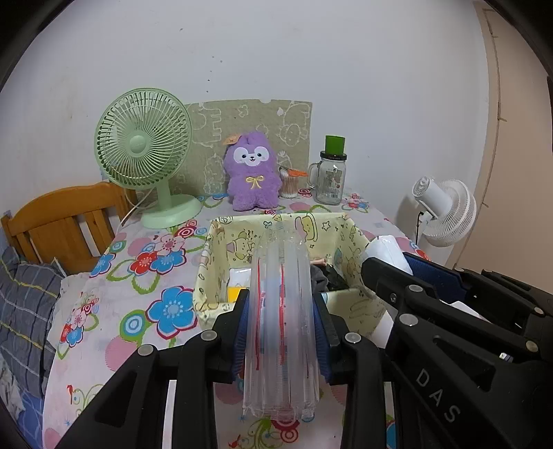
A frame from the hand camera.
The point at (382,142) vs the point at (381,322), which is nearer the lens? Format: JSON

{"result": "point at (381,322)"}

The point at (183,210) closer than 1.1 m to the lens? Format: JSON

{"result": true}

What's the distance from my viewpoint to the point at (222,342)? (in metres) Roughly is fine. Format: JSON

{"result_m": 0.07}

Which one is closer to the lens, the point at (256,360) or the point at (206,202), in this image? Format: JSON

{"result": "point at (256,360)"}

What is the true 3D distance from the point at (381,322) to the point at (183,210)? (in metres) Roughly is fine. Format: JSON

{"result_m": 0.48}

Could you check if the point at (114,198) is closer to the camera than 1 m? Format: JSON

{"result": true}

